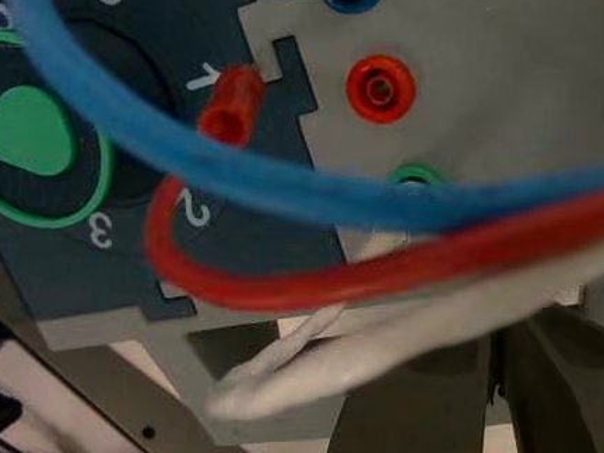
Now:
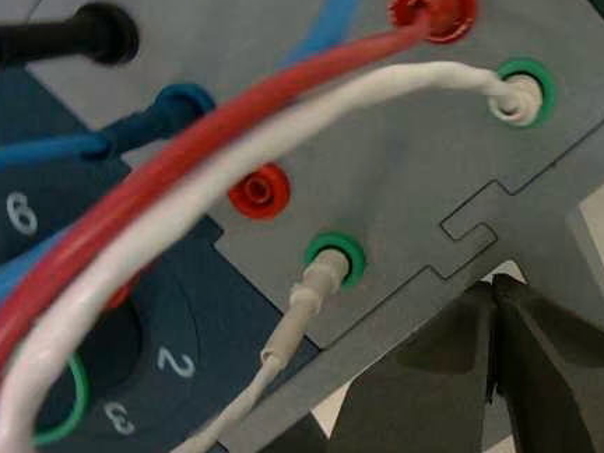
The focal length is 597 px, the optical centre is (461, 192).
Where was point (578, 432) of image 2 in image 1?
on the gripper
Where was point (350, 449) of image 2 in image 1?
on the gripper
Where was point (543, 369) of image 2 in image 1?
on the gripper
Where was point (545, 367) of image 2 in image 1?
on the gripper
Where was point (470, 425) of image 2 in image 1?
on the gripper
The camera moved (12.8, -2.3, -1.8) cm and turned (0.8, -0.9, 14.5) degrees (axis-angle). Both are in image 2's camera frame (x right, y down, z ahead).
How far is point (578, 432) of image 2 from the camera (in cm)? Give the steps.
Match in image 1: it moves with the camera, so can't triangulate
Depth by eye: about 7.7 cm
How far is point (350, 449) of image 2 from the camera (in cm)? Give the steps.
Match in image 1: it moves with the camera, so can't triangulate
Depth by eye: about 7.0 cm
